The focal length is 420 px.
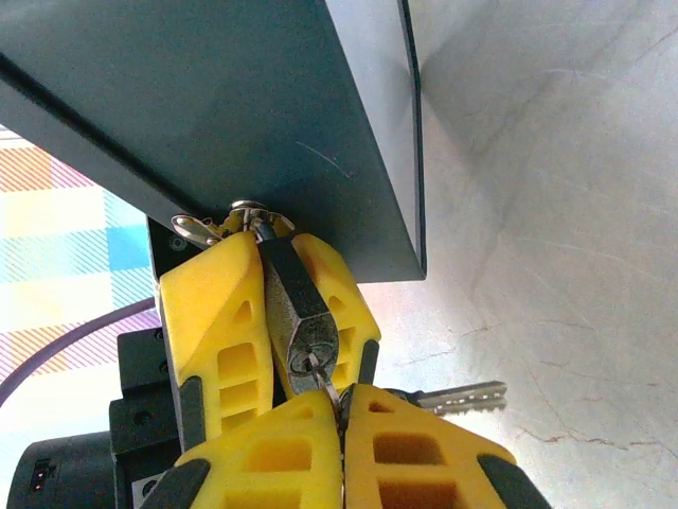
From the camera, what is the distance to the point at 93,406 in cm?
76.1

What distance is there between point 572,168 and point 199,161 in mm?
120

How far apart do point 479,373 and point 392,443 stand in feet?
0.509

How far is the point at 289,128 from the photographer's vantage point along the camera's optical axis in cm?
9.1

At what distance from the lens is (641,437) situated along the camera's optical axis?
128 millimetres

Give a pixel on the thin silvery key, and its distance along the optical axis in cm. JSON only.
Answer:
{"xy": [320, 373], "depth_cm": 10.2}

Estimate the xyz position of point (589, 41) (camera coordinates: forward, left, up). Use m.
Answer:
(0.128, -0.079, 0.067)

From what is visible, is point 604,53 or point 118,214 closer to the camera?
point 604,53

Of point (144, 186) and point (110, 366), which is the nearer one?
point (144, 186)

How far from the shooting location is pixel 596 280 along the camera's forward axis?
0.447ft

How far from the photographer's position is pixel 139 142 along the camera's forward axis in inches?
3.73

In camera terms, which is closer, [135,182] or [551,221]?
[135,182]

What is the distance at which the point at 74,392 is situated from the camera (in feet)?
2.485

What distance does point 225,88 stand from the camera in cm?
8.1

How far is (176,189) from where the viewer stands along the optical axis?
0.110m

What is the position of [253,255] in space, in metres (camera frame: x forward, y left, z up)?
(0.104, 0.020, 0.000)

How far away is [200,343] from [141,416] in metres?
0.068

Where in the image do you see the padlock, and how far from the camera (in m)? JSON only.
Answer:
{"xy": [299, 308], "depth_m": 0.092}

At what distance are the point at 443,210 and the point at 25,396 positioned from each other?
844mm
